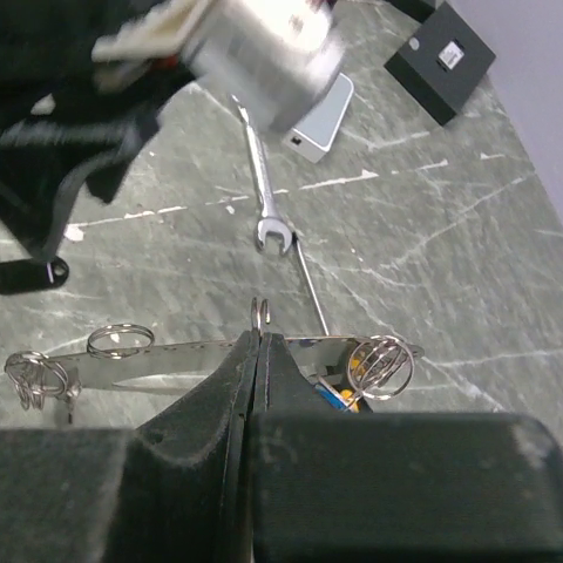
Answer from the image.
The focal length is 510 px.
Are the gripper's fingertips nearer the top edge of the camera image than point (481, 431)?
yes

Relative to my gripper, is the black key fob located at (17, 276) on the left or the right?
left

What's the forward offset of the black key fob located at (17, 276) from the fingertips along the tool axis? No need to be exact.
13 centimetres

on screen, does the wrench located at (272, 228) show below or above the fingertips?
above

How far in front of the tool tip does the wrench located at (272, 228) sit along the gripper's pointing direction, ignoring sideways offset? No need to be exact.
23 centimetres

